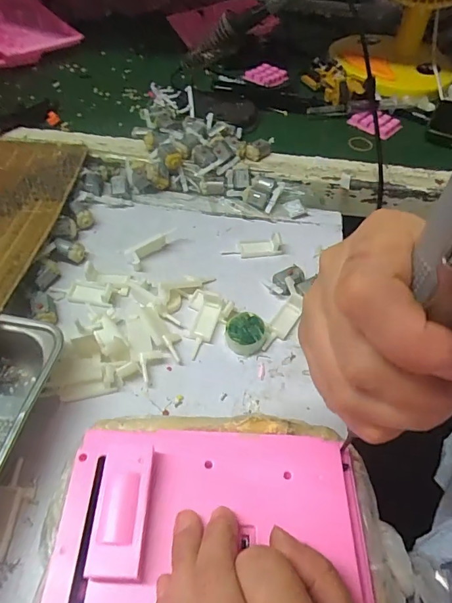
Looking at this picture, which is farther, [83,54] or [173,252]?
[83,54]

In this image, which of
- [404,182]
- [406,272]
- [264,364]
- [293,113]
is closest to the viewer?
[406,272]

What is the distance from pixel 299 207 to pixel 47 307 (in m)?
0.274

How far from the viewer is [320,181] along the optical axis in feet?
1.556

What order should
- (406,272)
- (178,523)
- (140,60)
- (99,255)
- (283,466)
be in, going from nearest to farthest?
(406,272) < (178,523) < (283,466) < (99,255) < (140,60)

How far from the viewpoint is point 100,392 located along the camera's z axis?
31.7 cm

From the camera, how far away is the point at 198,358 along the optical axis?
1.123 ft

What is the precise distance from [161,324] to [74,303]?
82 mm

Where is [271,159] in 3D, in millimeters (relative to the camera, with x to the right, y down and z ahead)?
(52, -165, 488)

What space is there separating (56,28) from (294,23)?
0.393 metres

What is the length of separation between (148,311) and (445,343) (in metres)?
0.258

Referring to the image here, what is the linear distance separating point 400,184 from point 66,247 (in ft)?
1.198

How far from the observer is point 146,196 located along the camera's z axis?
462 mm

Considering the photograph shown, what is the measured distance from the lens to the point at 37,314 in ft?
1.120

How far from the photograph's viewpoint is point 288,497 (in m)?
0.228

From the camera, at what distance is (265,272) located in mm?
402

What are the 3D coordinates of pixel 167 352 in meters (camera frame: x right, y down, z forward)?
(-0.048, 0.041, 0.340)

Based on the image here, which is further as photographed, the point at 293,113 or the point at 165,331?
the point at 293,113

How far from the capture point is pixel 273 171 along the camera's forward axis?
1.566 feet

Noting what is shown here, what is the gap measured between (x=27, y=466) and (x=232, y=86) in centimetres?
55.2

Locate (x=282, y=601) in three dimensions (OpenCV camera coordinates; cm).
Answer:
(2.1, 11.1, 15.6)

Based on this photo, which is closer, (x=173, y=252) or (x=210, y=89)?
(x=173, y=252)

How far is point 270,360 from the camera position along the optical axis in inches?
13.52
